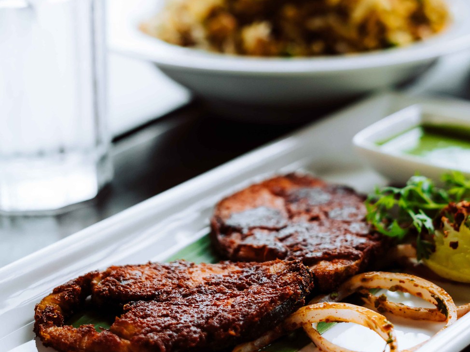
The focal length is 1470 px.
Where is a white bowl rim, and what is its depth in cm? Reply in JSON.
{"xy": [313, 64], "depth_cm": 80.6}
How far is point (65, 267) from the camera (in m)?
0.67
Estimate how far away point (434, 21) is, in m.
0.92
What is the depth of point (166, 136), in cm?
83.7
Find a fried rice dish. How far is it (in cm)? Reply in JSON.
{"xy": [304, 2], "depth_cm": 90.2}
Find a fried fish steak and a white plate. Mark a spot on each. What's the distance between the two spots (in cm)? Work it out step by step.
Fried fish steak: at (171, 310), depth ≈ 62.3 cm
White plate: at (299, 74), depth ≈ 80.2 cm
Gap in the image plane ≈ 11.5 cm
Depth gap = 80.2 - 62.3 = 17.9 cm
Straight-line distance = sqrt(gap in the image plane^2 + depth gap^2) = sqrt(11.5^2 + 17.9^2) = 21.3 cm
